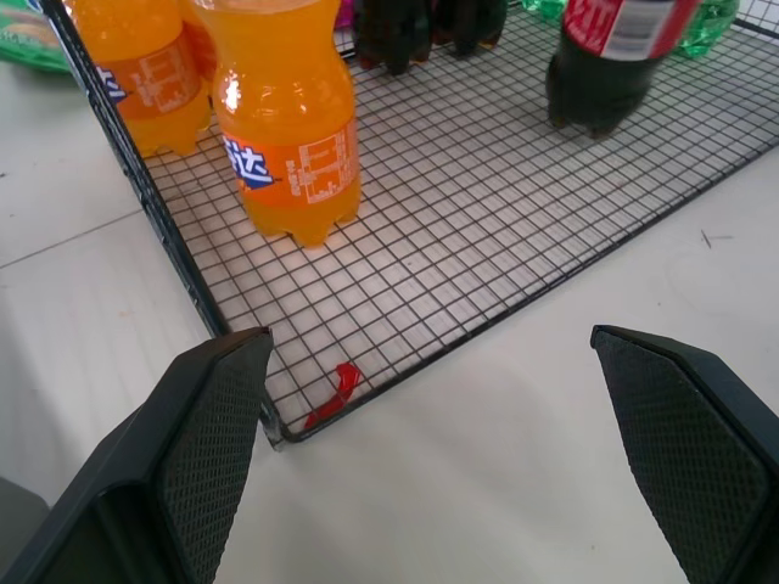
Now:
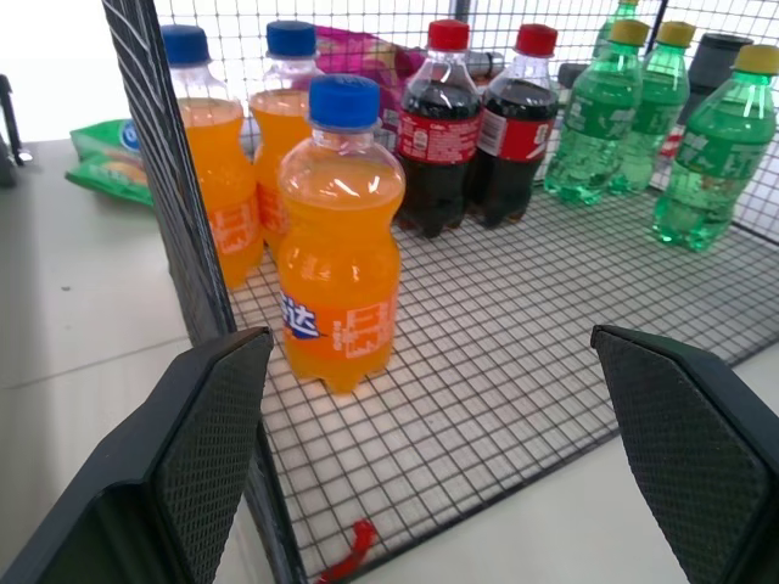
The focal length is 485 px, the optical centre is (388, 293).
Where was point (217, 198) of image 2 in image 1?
[137, 43]
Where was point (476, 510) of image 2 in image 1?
[460, 341]
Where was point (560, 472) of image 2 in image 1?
[546, 297]
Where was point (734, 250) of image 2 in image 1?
[736, 51]
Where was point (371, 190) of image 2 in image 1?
out of view
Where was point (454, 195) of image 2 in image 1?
[417, 15]
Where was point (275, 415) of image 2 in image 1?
[246, 275]
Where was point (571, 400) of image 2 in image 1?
[556, 227]
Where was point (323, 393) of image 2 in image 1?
[293, 248]
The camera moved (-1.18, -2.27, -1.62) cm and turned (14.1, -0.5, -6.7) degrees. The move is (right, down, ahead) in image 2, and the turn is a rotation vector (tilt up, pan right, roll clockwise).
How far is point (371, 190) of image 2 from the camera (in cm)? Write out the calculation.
Match in image 1: out of view, so can't triangulate
Depth ≈ 20.9 cm
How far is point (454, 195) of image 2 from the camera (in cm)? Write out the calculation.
Match in image 1: (417, 15)
Lens distortion: small
With the camera's turn undone = (417, 15) rotated by (-14.1, 0.5, 6.7) degrees = (441, 161)
Disparity in y = 161 - 195 = -34 px
Pixels from centre = 161 - 293 = -132 px
Depth = (focal length * move down - pixels from centre * move ahead) / disparity = (485 * (-2.27) - (-132) * (-1.62)) / (-34) = (-1100.95 - 213.84) / (-34) = -1314.79 / (-34) = 38.7 cm
